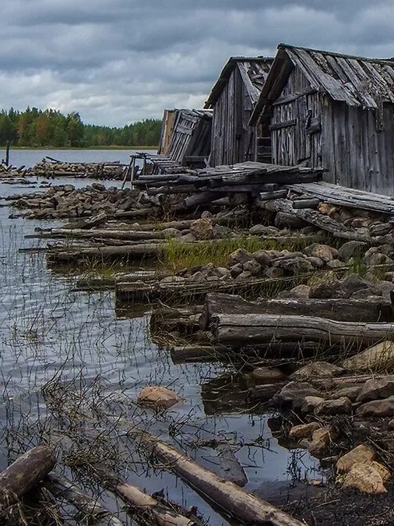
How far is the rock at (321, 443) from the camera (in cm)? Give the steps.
Endpoints: (330, 427), (311, 455)
True size: about 24.3 cm
Size in the image = sqrt((330 - 311)^2 + (455 - 427)^2) = 34 px
Focal length: about 780 px
Depth = focal length * true size / size in the image = 780 * 24.3 / 34 = 557.5 cm
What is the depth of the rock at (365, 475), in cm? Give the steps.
Endpoints: (342, 478), (389, 478)
True size: about 29.0 cm
Size in the image = 389 - 342 = 47 px
Depth = focal length * true size / size in the image = 780 * 29.0 / 47 = 481.3 cm
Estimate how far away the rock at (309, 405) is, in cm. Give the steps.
Endpoints: (294, 406), (325, 399)
True size: about 25.3 cm
Size in the image = sqrt((325 - 294)^2 + (406 - 399)^2) = 32 px
Depth = focal length * true size / size in the image = 780 * 25.3 / 32 = 616.7 cm
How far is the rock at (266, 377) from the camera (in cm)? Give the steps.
Endpoints: (248, 378), (285, 374)
True size: about 34.4 cm
Size in the image = sqrt((285 - 248)^2 + (378 - 374)^2) = 37 px
Depth = focal length * true size / size in the image = 780 * 34.4 / 37 = 725.2 cm
